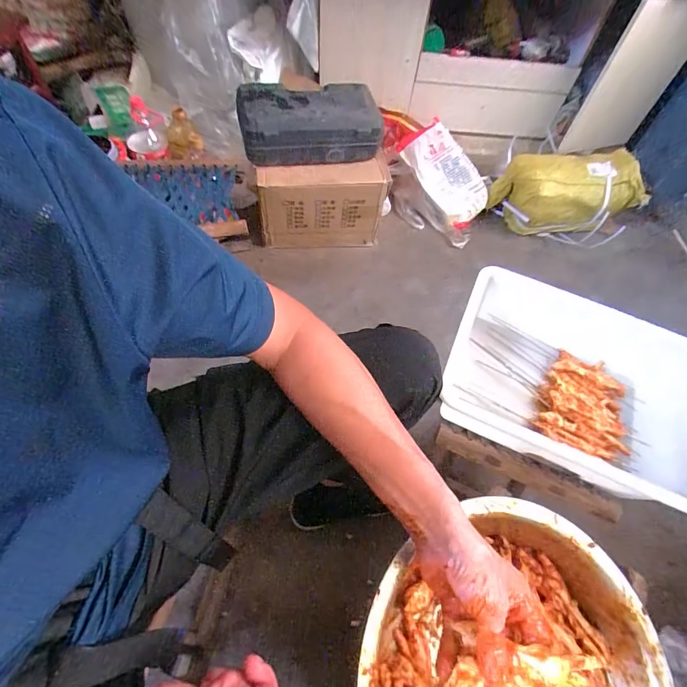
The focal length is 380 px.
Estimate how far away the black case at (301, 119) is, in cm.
92.0
